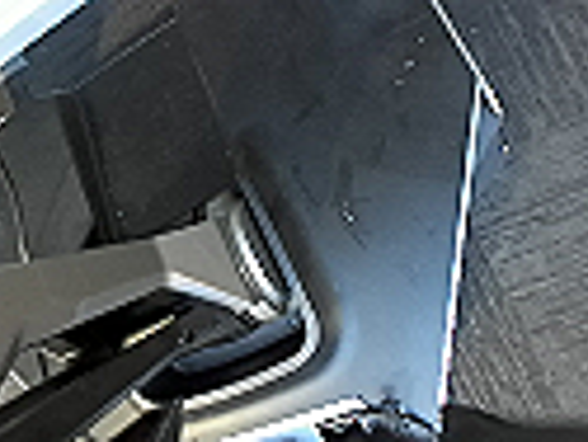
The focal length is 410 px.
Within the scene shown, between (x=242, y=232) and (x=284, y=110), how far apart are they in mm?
158

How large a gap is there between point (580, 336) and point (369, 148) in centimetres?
53.8

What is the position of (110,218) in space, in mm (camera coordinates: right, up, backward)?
(-234, 3, -502)

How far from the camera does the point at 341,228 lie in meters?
0.416

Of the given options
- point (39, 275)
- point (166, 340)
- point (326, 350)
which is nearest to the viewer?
point (39, 275)

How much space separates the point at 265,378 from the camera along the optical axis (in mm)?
407

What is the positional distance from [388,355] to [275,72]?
0.311 metres

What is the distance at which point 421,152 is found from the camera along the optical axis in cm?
40.4

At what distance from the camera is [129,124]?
53.0 cm

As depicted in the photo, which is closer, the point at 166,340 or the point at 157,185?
the point at 166,340

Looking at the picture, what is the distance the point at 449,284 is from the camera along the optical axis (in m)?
0.391

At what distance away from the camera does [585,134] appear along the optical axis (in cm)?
66.6

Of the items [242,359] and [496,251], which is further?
[496,251]

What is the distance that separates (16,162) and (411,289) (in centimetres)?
52.2

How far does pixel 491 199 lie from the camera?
2.277 feet

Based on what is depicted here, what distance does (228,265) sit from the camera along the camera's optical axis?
32.5 cm

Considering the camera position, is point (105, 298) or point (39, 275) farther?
point (105, 298)

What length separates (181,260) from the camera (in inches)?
10.96

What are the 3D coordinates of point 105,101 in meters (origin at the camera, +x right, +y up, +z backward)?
(-0.263, 0.168, -0.550)

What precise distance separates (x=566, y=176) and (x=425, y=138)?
1.312 feet

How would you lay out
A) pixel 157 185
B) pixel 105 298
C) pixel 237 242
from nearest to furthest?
pixel 105 298 → pixel 237 242 → pixel 157 185

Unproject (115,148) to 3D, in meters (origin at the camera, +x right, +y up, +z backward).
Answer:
(-0.239, 0.098, -0.529)

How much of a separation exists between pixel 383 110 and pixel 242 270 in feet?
0.693
